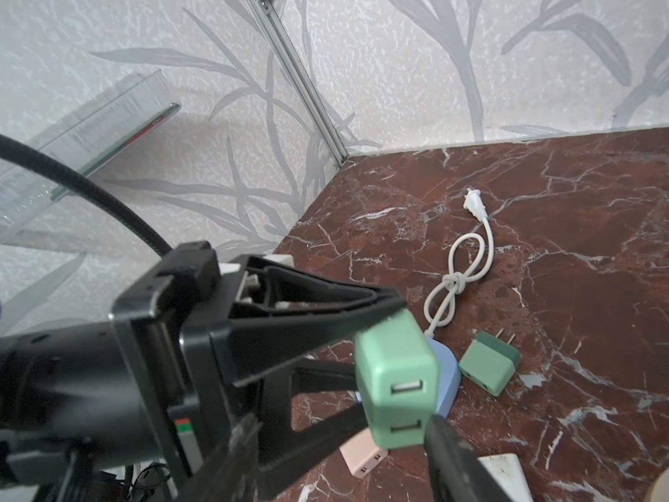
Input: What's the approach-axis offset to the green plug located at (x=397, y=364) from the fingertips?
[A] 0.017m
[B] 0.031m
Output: A
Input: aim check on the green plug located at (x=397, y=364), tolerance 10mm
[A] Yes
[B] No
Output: B
